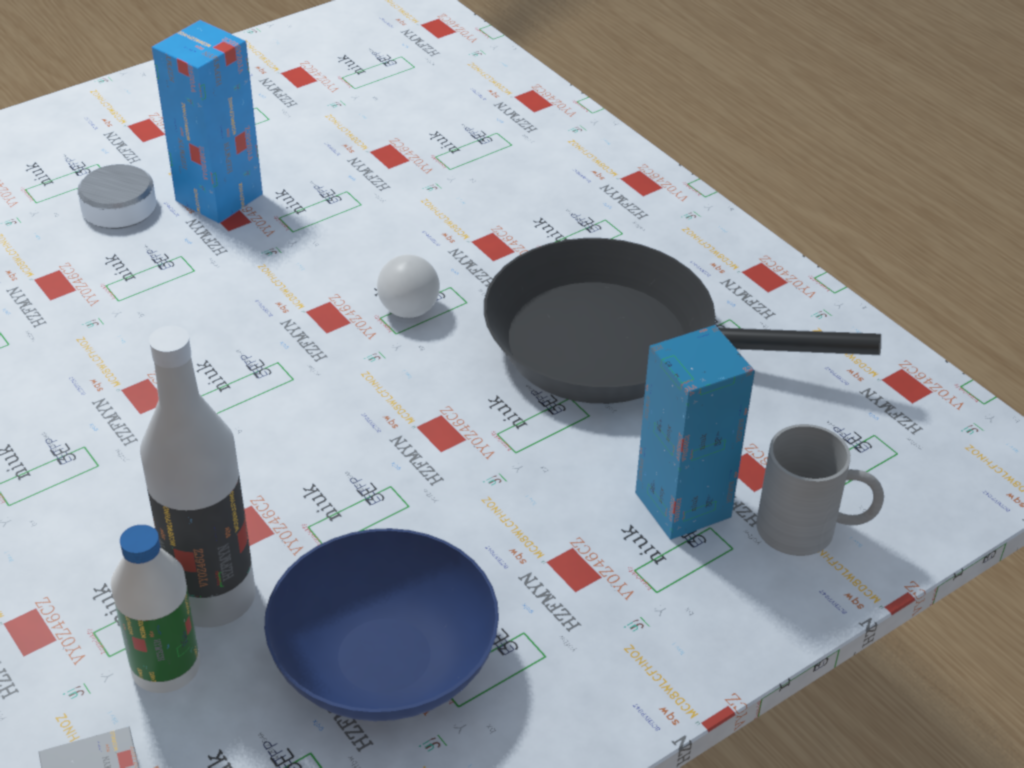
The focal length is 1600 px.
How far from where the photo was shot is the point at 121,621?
4.255 feet

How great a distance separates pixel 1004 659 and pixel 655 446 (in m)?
1.253

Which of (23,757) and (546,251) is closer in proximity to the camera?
(23,757)

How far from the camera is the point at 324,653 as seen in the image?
137.2 centimetres

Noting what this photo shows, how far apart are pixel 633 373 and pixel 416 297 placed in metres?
0.238

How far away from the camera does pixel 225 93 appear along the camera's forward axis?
173.8cm

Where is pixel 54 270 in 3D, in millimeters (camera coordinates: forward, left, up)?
(1757, 501, 124)

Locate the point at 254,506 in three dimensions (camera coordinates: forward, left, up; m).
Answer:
(1.504, 0.242, -0.115)

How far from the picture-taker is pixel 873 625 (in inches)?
55.62

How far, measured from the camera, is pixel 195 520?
130.5 centimetres

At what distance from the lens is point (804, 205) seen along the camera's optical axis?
332.7 cm

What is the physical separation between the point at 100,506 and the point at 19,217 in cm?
47.9

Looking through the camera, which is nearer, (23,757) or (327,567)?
(23,757)

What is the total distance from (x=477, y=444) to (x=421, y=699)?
1.032 ft

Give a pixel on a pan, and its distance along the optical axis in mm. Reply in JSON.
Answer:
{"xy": [612, 316], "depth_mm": 1709}

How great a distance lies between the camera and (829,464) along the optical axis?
4.820 ft

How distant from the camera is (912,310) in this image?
3082mm

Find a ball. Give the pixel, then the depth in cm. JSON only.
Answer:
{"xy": [408, 286], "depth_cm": 166.1}

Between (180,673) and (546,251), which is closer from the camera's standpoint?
(180,673)
